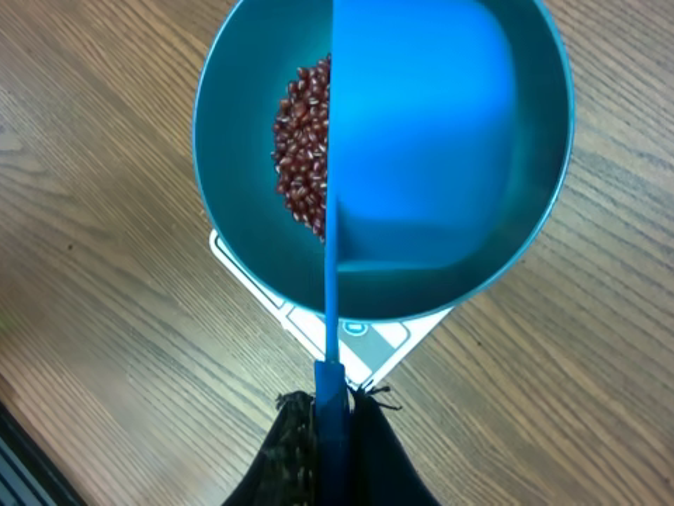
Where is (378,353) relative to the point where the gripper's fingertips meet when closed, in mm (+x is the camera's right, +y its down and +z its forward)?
(25, 29, 193)

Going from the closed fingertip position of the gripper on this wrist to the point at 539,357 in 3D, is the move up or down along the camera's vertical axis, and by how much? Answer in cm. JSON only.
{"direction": "down", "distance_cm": 3.0}

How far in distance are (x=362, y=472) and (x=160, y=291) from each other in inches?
12.91

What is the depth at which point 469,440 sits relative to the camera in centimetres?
29.3

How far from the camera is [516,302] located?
0.277m

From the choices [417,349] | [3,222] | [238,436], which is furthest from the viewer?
[3,222]

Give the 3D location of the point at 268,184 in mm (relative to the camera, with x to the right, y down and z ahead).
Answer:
(-39, -39, 262)

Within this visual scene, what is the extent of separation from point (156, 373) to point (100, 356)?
57 millimetres

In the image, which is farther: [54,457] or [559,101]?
[54,457]

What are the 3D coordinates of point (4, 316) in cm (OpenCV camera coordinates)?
(-30.2, 5.8, 41.7)

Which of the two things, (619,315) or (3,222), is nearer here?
(619,315)

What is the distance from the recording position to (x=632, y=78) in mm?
247

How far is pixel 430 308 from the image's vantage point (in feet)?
0.618

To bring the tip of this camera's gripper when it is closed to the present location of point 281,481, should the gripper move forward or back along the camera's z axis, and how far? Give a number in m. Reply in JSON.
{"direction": "back", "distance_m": 0.036}

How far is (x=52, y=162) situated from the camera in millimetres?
383

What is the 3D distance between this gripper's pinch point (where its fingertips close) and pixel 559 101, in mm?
145

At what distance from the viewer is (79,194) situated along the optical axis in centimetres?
37.7

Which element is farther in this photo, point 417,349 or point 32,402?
point 32,402

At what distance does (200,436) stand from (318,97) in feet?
0.895

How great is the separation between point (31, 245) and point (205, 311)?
18.1 cm

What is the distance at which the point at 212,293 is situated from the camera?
34.5 cm

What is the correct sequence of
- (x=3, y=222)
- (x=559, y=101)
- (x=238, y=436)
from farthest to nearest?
1. (x=3, y=222)
2. (x=238, y=436)
3. (x=559, y=101)

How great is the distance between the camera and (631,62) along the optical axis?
0.247 metres

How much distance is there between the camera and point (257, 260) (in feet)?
0.740

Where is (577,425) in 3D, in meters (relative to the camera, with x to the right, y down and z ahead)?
(0.146, 0.104, 0.272)

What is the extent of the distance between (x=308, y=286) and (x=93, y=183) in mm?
245

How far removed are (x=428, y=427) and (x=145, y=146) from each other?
11.52 inches
